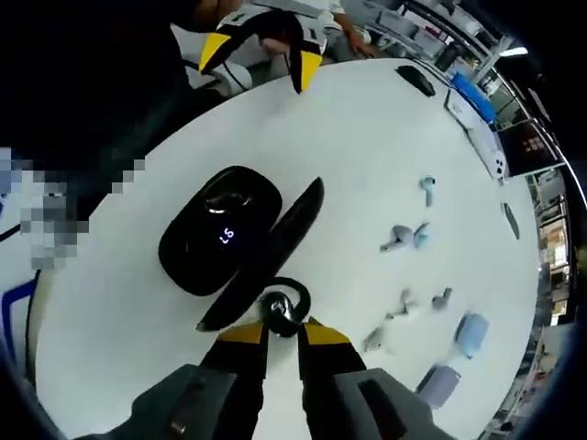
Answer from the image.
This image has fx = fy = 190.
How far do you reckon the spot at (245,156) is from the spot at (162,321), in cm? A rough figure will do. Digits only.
15
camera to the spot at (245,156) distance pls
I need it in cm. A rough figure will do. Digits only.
15
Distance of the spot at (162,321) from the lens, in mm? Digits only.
112
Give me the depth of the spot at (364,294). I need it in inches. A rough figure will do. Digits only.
5
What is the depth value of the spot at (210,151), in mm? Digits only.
151
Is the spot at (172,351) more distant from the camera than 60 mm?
Yes
